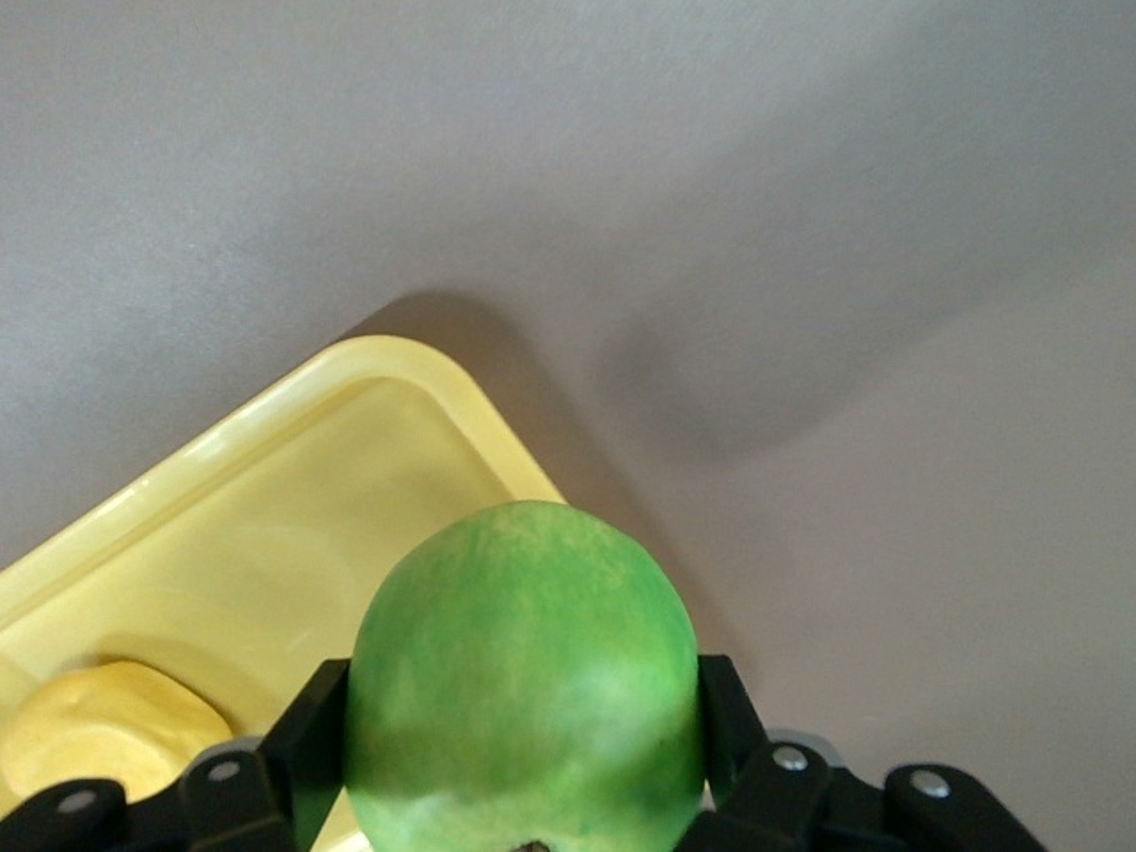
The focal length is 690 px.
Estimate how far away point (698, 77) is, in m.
0.218
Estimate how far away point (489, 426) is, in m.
0.236
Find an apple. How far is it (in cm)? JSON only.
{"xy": [522, 682], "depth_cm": 12.1}
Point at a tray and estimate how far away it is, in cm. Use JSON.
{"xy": [231, 568], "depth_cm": 29.4}
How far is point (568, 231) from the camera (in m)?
0.238
